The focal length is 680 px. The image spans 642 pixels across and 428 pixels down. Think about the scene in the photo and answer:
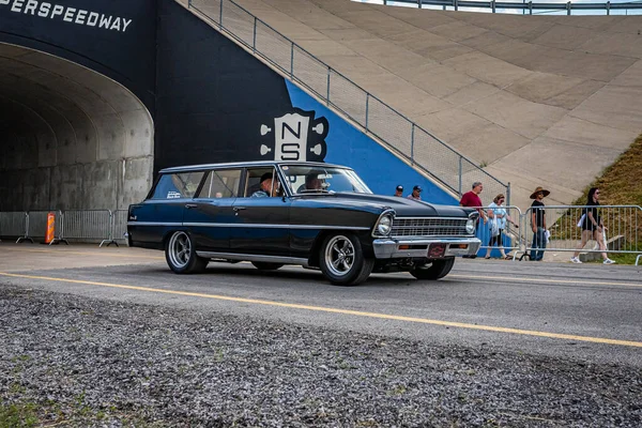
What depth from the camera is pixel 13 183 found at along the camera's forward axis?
30156 mm

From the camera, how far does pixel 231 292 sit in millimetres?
8352

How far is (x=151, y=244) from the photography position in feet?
37.7

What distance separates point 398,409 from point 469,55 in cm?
3540

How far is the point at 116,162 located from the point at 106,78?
11.5 feet

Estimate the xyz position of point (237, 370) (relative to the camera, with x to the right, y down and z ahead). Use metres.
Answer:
(-0.51, 0.95, 4.15)

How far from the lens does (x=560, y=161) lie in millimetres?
25094

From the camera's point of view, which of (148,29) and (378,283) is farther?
(148,29)

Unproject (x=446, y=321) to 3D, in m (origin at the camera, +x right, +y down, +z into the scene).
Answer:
(1.12, 0.96, 6.08)

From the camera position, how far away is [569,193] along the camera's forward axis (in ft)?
74.1

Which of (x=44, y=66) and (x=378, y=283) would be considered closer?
(x=378, y=283)

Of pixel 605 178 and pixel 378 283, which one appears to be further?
pixel 605 178

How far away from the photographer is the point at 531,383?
3.82 metres

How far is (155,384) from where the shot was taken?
3836mm

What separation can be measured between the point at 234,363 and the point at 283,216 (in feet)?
17.6

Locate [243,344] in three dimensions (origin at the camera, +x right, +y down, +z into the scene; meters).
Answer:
(-0.56, 0.95, 4.97)

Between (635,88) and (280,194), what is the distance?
26.9 metres

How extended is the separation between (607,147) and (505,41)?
14661 millimetres

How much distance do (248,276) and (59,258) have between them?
21.4 ft

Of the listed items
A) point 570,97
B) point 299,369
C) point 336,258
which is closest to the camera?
point 299,369

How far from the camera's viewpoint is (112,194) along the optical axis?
79.7ft

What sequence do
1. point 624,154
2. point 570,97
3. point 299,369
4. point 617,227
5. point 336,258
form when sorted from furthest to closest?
point 570,97 > point 624,154 > point 617,227 > point 336,258 > point 299,369

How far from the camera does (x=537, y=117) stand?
29.1 metres
